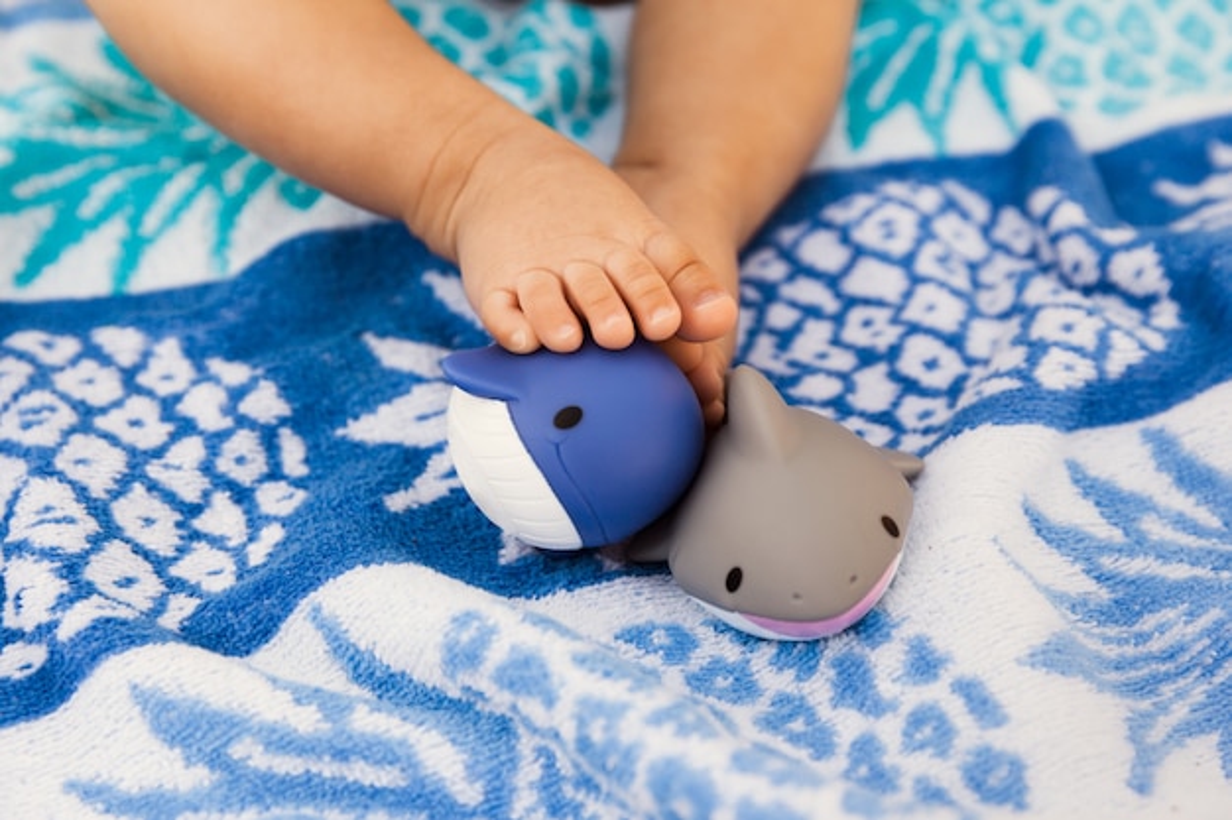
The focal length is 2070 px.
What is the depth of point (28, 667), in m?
0.524
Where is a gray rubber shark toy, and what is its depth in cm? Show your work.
Position in the image: (788, 520)
Endpoints: (634, 559), (922, 461)
Size in the image = √((922 - 634)² + (559 - 461)²) = 304 px
Actual size ≈ 7.4 cm
Depth = focal length × actual size / size in the image = 2070 × 7.4 / 304 = 50.4 cm
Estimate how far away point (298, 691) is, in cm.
50.5
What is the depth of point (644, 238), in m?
0.547
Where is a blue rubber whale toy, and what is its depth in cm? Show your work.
Position in the image: (573, 439)
Endpoints: (449, 429), (701, 451)
Size in the image = √((701 - 449)² + (451 - 429)²) = 253 px
Actual size ≈ 6.1 cm
Depth = focal length × actual size / size in the image = 2070 × 6.1 / 253 = 49.9 cm
